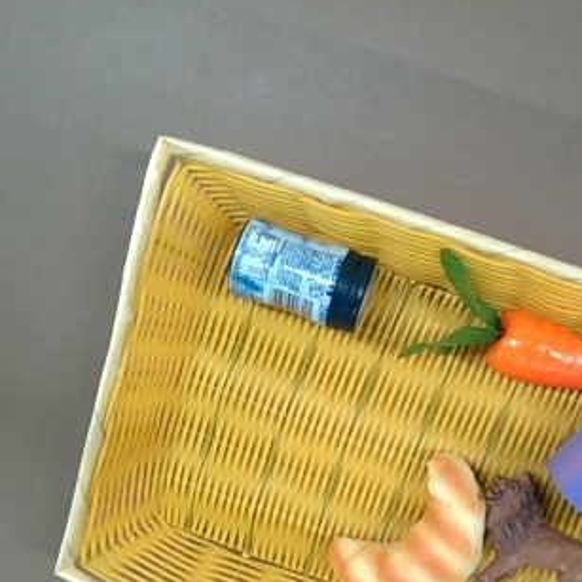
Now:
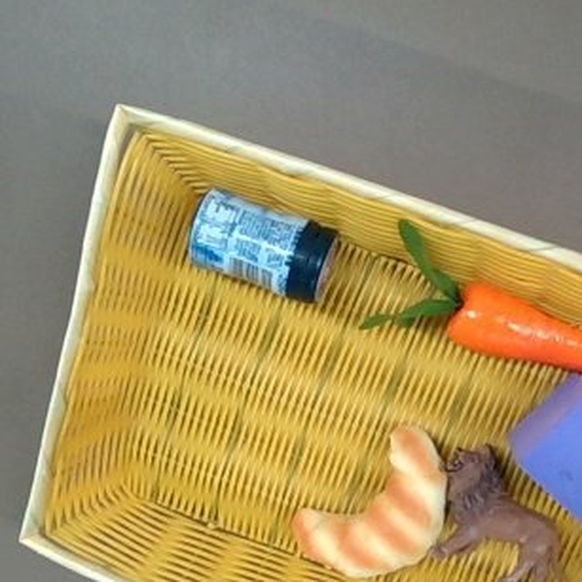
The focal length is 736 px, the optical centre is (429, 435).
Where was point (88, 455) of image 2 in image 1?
[123, 485]
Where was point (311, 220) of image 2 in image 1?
[351, 249]
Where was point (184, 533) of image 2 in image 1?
[219, 563]
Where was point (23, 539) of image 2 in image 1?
[59, 571]
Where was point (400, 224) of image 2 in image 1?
[443, 253]
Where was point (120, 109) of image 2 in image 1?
[162, 140]
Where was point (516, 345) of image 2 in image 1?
[558, 373]
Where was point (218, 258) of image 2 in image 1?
[259, 288]
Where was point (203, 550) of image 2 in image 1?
[238, 580]
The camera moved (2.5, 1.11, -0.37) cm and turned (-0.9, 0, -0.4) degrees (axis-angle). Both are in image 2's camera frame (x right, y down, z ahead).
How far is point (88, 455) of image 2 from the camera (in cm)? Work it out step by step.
Match in image 1: (123, 485)
Lens distortion: small
With the camera's turn undone = (123, 485) rotated by (0.9, 0, 0.4) degrees = (123, 471)
Disparity in x = 123 - 88 = 35 px
Pixels from centre = 123 - 429 = -306 px
Depth = (focal length * move right - pixels from centre * move ahead) / disparity = (736 * 2.5 - (-306) * (-0.37)) / 35 = (1840 - 113.22) / 35 = 1726.78 / 35 = 49.3 cm
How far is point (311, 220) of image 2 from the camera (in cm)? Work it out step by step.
Match in image 1: (351, 249)
Lens distortion: small
With the camera's turn undone = (351, 249) rotated by (0.9, 0, 0.4) degrees = (352, 236)
Disparity in x = 352 - 311 = 41 px
Pixels from centre = 352 - 429 = -77 px
Depth = (focal length * move right - pixels from centre * move ahead) / disparity = (736 * 2.5 - (-77) * (-0.37)) / 41 = (1840 - 28.49) / 41 = 1811.51 / 41 = 44.2 cm
